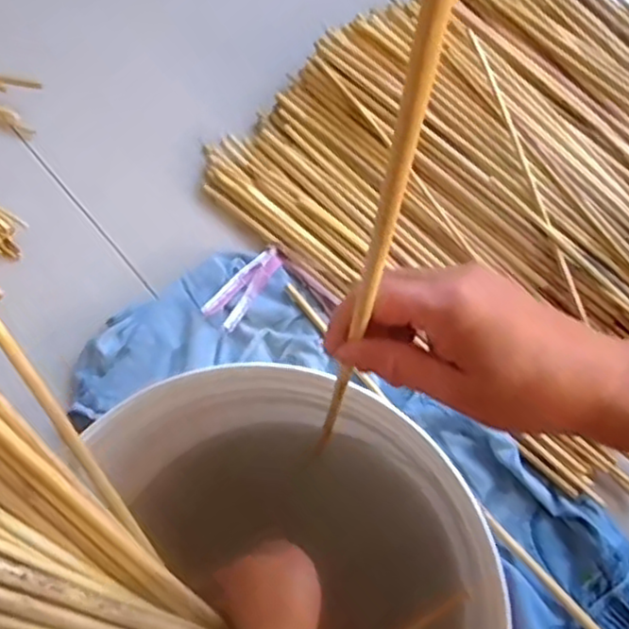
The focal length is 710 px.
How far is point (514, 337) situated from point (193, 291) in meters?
0.606

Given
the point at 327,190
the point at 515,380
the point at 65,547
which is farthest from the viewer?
the point at 327,190

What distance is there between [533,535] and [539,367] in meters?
0.517

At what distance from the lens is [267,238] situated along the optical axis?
0.896m

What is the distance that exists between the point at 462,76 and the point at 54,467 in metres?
0.696

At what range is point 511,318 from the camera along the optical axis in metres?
0.309

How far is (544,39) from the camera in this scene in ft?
3.052

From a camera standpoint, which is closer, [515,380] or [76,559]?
[515,380]

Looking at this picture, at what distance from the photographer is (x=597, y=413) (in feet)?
0.994

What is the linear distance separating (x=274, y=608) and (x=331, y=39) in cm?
74.0

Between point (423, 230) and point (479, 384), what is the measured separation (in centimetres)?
56.3

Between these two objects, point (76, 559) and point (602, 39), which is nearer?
point (76, 559)

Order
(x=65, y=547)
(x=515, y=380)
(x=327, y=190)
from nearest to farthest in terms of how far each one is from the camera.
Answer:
(x=515, y=380), (x=65, y=547), (x=327, y=190)

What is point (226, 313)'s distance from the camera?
2.861 ft

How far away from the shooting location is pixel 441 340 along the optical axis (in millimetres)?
314

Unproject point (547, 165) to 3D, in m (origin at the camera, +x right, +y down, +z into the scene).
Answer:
(0.273, -0.175, 0.833)

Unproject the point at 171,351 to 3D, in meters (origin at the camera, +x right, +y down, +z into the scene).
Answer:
(-0.169, 0.044, 0.838)

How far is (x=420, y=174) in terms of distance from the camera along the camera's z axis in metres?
0.866

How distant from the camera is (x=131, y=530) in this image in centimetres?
46.3

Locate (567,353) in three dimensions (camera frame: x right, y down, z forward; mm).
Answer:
(108, 17, 306)

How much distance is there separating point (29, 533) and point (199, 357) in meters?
0.435

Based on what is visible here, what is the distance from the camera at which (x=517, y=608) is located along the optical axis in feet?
2.354
